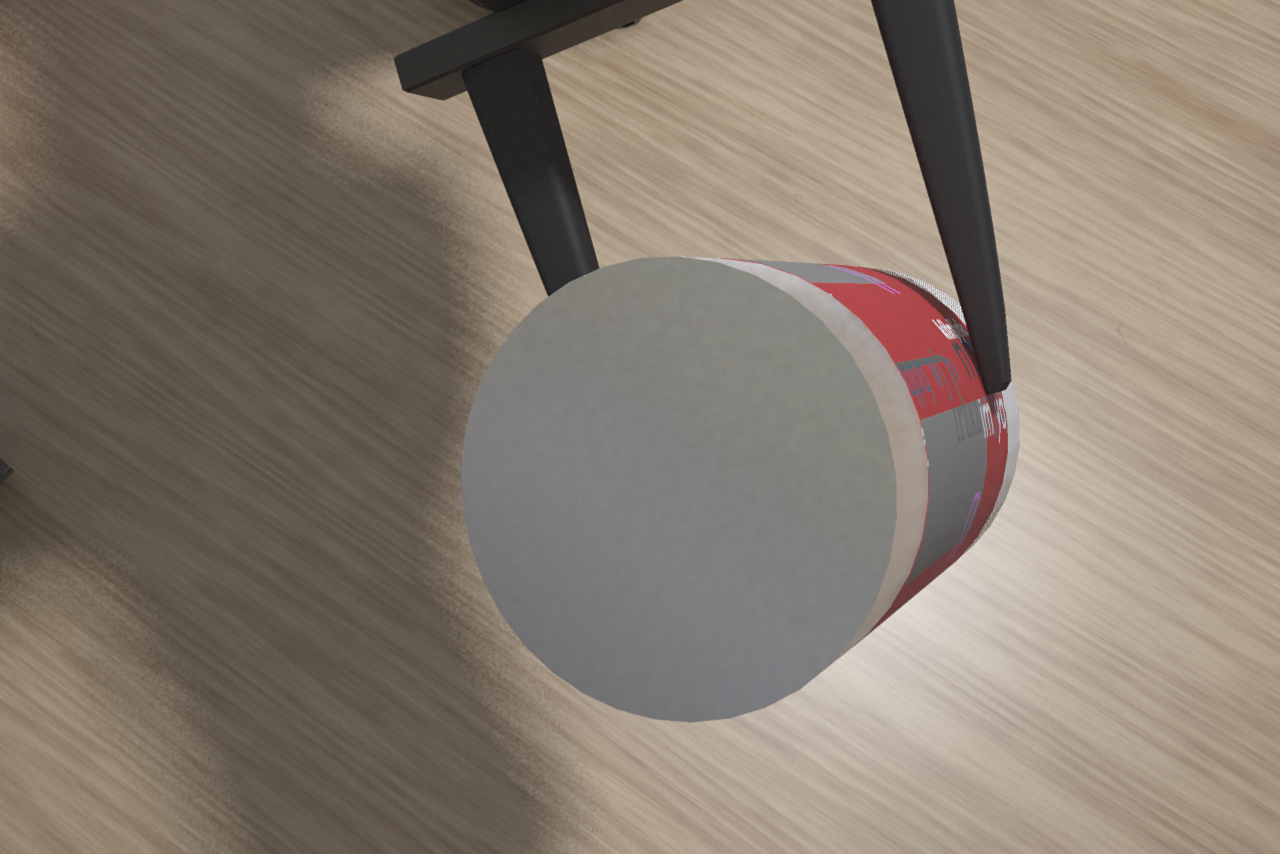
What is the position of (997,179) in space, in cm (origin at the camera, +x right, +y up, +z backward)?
(11.9, 8.2, -50.3)

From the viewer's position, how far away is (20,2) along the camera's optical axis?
21.18 inches

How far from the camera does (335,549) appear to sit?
17.98 inches

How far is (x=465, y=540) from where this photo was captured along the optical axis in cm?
45.7

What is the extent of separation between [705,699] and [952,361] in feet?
0.193

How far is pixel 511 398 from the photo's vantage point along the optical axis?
17.1cm

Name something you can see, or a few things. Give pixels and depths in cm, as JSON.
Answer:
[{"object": "bottle", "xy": [726, 473], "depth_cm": 16.1}]

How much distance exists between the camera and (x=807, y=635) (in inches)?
6.27

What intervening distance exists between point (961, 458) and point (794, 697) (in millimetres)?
262

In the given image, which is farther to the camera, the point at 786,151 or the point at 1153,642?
the point at 786,151

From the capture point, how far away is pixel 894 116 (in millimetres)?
513

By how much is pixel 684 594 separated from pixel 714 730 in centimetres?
27.8

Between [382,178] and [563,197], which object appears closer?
[563,197]

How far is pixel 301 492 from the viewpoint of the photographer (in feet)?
1.522

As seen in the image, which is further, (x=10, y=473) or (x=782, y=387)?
(x=10, y=473)

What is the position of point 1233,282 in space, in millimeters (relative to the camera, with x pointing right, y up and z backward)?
(190, 46, -487)

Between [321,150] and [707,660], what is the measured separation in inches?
15.16

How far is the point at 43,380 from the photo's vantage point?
0.480 metres
